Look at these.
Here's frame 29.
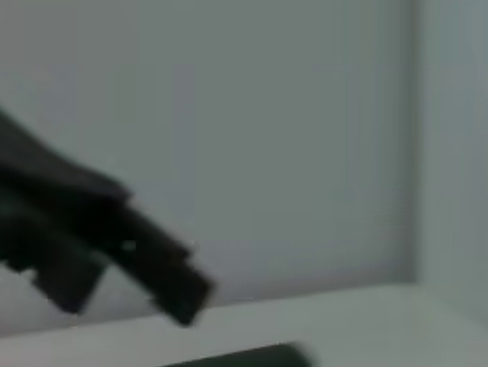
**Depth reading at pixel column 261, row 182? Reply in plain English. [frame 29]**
Pixel column 261, row 182 appears at a camera distance of 86.8 cm.

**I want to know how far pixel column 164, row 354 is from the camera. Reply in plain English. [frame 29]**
As far as I can tell, pixel column 164, row 354 is 77.9 cm from the camera.

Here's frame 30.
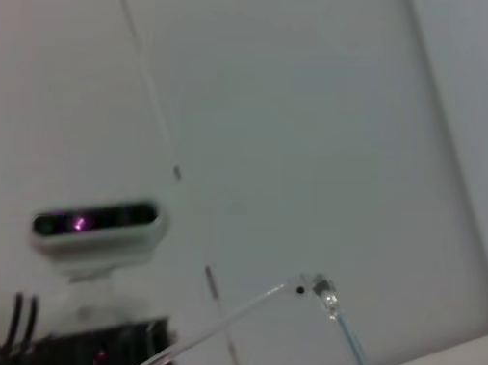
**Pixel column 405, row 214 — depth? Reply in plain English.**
Pixel column 405, row 214 lies at roughly 80.1 cm from the camera.

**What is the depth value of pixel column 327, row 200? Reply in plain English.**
From where the picture was taken, pixel column 327, row 200 is about 78.7 cm away.

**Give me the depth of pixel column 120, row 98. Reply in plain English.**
The camera is separated from pixel column 120, row 98 by 74.9 cm.

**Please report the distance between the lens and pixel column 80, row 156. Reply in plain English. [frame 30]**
Along the camera's viewing axis, pixel column 80, row 156 is 74.0 cm out.

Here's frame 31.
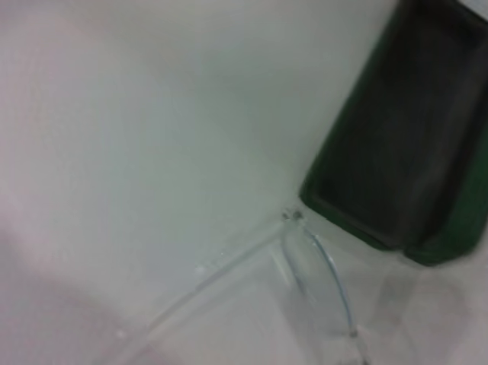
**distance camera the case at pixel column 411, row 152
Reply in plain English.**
The case at pixel column 411, row 152 lies at roughly 27.5 cm from the camera.

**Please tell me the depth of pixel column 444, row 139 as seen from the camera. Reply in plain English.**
The z-distance from the camera to pixel column 444, row 139 is 28.1 cm.

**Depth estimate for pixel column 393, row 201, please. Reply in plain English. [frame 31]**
Seen from the camera, pixel column 393, row 201 lies at a depth of 26.6 cm.

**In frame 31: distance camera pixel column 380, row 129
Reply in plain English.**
As far as I can tell, pixel column 380, row 129 is 27.4 cm from the camera.

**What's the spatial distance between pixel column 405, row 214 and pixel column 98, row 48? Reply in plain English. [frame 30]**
The straight-line distance between pixel column 405, row 214 and pixel column 98, row 48 is 46.2 cm.

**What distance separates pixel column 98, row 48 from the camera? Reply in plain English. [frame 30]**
Measured from the camera, pixel column 98, row 48 is 74.7 cm away.

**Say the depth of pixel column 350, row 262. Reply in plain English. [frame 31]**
From where the picture was taken, pixel column 350, row 262 is about 26.5 cm away.

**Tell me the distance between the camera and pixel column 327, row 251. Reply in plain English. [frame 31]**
Pixel column 327, row 251 sits 26.4 cm from the camera.

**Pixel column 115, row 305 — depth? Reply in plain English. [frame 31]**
The distance from the camera to pixel column 115, row 305 is 23.7 cm.

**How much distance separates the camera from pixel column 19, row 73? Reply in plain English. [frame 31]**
In camera coordinates, pixel column 19, row 73 has a depth of 24.9 cm.

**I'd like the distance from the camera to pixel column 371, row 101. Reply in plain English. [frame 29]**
Measured from the camera, pixel column 371, row 101 is 88.6 cm away.

